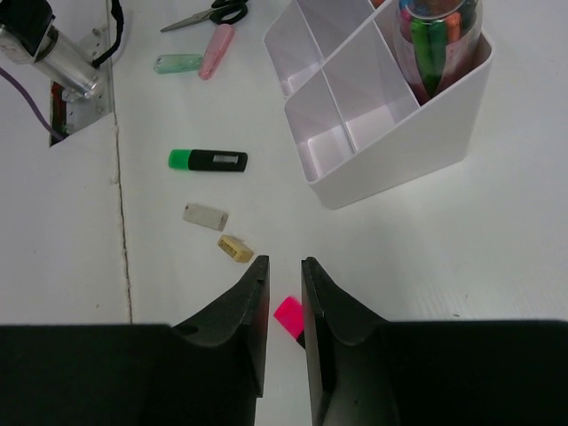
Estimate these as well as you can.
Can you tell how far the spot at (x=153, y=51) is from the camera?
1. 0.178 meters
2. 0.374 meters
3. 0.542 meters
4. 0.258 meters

3

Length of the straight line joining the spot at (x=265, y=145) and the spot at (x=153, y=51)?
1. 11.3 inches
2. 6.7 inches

1

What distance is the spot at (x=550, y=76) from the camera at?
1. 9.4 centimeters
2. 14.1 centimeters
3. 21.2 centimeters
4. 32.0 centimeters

4

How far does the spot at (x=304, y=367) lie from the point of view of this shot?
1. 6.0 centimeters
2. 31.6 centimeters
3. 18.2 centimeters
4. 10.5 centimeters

2

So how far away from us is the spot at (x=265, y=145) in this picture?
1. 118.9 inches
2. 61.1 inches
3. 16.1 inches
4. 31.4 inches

3

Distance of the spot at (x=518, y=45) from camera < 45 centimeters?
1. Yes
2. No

1

